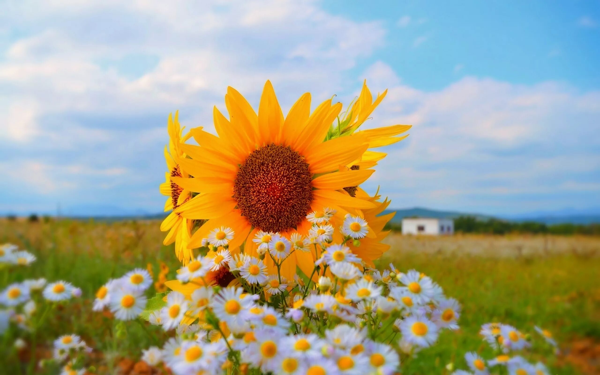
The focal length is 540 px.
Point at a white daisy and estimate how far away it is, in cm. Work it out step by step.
Location: (338, 255)
Edge pixels: (315, 262), (359, 258)
Size in the image = √((359 − 315)² + (262 − 258)²) = 44 px
True size ≈ 2.7 cm
Distance = focal length × true size / size in the image = 540 × 2.7 / 44 = 33.1 cm
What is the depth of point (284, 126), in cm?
41.8
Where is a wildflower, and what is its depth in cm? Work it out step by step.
Location: (419, 330)
Edge pixels: (400, 323), (436, 338)
Size in the image = √((436 − 400)² + (338 − 323)²) = 39 px
True size ≈ 2.0 cm
Distance = focal length × true size / size in the image = 540 × 2.0 / 39 = 27.7 cm
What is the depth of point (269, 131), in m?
0.422
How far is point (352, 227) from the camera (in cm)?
36.1
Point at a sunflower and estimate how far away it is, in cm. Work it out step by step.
Location: (278, 169)
Edge pixels: (175, 207), (407, 128)
Size in the image = √((407 − 175)² + (207 − 128)²) = 245 px
True size ≈ 19.1 cm
Distance = focal length × true size / size in the image = 540 × 19.1 / 245 = 42.1 cm
